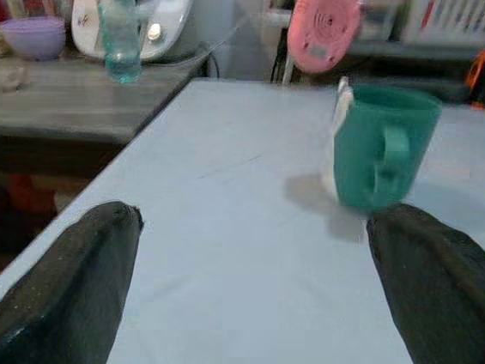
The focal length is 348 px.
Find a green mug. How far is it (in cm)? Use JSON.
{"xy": [382, 146], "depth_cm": 25.7}
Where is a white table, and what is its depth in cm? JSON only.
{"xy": [231, 258], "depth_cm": 25.6}
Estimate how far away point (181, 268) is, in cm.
24.6
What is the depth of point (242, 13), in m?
0.99
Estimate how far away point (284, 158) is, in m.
0.41
